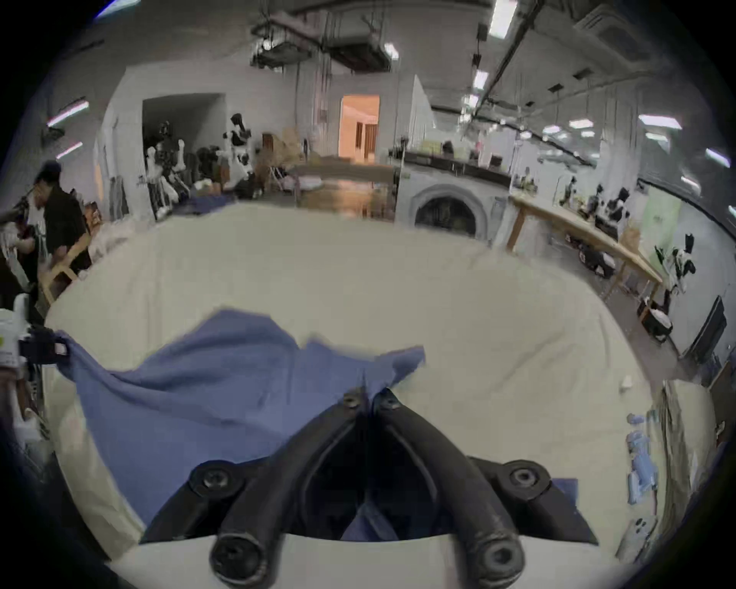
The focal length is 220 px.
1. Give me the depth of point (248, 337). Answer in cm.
27.9 cm
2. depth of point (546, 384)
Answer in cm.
25.5 cm
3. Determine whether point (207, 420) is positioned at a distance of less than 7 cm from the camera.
No
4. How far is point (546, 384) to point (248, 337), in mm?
468 mm
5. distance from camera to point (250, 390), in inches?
8.6 in
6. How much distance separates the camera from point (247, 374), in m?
0.234 m
